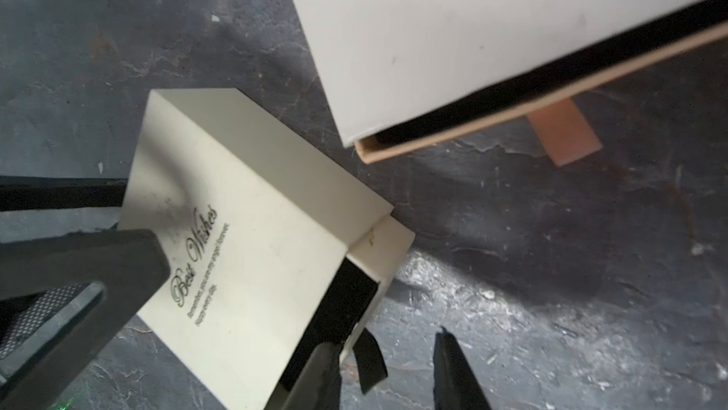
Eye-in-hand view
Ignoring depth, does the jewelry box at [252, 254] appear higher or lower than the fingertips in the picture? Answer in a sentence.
In the picture, the jewelry box at [252, 254] appears higher than the fingertips.
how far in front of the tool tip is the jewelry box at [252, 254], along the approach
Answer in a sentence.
The along-axis distance from the fingertips to the jewelry box at [252, 254] works out to 2.6 centimeters.
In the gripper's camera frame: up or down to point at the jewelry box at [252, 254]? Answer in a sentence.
To be aimed dead at the jewelry box at [252, 254], I should move in my camera view up.
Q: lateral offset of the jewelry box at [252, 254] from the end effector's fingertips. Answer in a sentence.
The left/right gap between the gripper fingers and the jewelry box at [252, 254] measures 4.0 centimeters left.
